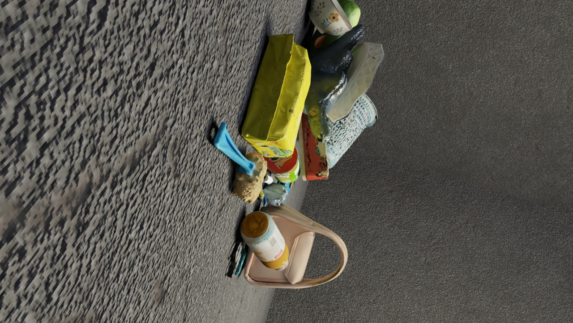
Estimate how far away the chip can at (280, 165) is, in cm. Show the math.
Edges: (268, 169), (299, 160)
Actual size parallel to the image plane ≈ 7.2 cm
Size in pixels = √((299 − 268)² + (169 − 160)²) = 32 px
Focal length ≈ 410 px
Depth = focal length × actual size ÷ size in pixels = 410 × 7.2 ÷ 32 = 92.2 cm
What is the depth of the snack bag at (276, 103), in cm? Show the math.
Edges: (293, 35), (263, 156)
Actual size parallel to the image plane ≈ 20.6 cm
Size in pixels = √((293 − 263)² + (156 − 35)²) = 125 px
Depth = focal length × actual size ÷ size in pixels = 410 × 20.6 ÷ 125 = 67.6 cm
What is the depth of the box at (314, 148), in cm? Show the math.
Edges: (304, 113), (310, 180)
Actual size parallel to the image plane ≈ 16.4 cm
Size in pixels = √((310 − 304)² + (180 − 113)²) = 67 px
Depth = focal length × actual size ÷ size in pixels = 410 × 16.4 ÷ 67 = 100.4 cm
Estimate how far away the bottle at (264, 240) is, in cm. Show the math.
Edges: (249, 213), (281, 270)
Actual size parallel to the image plane ≈ 13.4 cm
Size in pixels = √((281 − 249)² + (270 − 213)²) = 65 px
Depth = focal length × actual size ÷ size in pixels = 410 × 13.4 ÷ 65 = 84.5 cm
